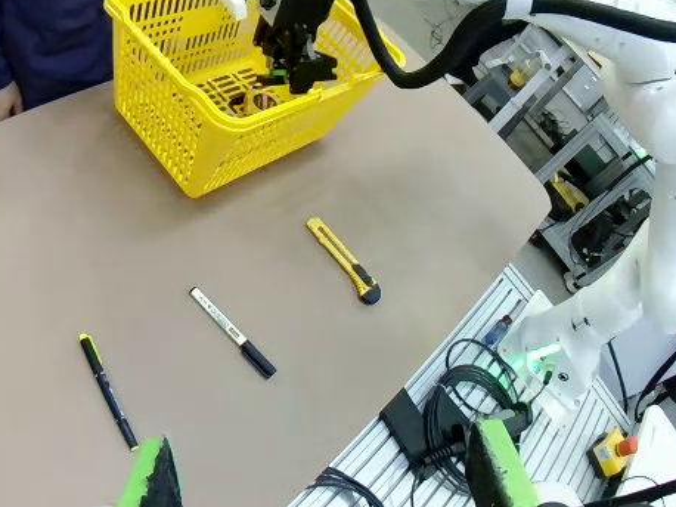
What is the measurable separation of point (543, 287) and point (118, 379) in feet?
7.581

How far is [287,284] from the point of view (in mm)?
677

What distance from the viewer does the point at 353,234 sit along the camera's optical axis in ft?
2.549

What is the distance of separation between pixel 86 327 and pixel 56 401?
0.293 ft

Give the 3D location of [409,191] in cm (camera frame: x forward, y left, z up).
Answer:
(88.3, -12.0, 10.3)

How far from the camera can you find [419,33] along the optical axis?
11.360ft

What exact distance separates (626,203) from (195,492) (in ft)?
8.913

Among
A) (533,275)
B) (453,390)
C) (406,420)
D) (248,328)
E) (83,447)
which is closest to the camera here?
(83,447)

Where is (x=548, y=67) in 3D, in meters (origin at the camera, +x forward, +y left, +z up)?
(2.058, -0.898, 0.784)

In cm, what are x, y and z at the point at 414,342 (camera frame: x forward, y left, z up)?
(72.5, -10.6, -12.1)

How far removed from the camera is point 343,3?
0.742 metres

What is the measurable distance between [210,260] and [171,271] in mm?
52

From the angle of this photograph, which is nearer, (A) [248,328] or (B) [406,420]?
(A) [248,328]

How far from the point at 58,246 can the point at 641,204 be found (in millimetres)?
2750

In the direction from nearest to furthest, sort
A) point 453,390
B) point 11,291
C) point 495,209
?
point 11,291, point 453,390, point 495,209

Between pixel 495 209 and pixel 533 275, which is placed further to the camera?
pixel 533 275

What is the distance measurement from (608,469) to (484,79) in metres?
2.105

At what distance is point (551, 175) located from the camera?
2287 millimetres

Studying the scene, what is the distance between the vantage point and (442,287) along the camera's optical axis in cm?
80.5

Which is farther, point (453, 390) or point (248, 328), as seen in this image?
point (453, 390)

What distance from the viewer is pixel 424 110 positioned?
1040 millimetres

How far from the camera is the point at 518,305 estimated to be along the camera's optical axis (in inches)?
43.35

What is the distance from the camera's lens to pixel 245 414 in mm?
565
